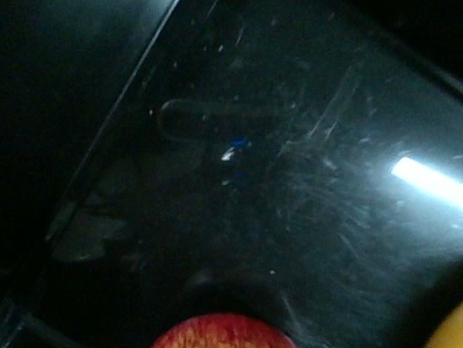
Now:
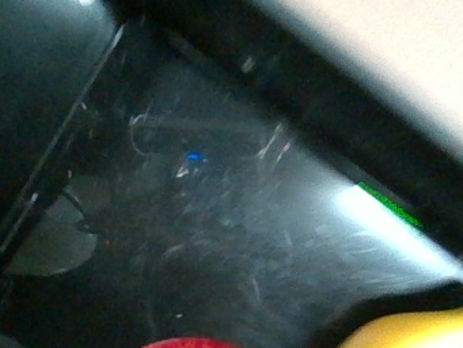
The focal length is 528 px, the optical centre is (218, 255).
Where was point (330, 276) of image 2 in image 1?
[446, 225]
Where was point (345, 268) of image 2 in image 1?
out of view
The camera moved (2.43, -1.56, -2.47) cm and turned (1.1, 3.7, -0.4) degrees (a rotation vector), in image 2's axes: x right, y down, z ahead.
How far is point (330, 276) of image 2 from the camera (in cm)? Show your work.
Match in image 1: (446, 225)
Lens distortion: small
Corrected for the turn = (446, 225) rotated by (-1.1, -3.7, 0.4) degrees = (407, 237)
Parallax in x = 407 − 330 = 77 px
Pixels from centre = 407 − 218 = 189 px
Depth = (focal length × move right − pixels from centre × move ahead) ÷ parallax = (528 × 2.43 − 189 × (-2.47)) ÷ 77 = (1283.04 − (-466.83)) ÷ 77 = 1749.87 ÷ 77 = 22.7 cm
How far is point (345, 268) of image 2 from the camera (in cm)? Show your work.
Match in image 1: out of view, so can't triangulate
Depth ≈ 22.5 cm
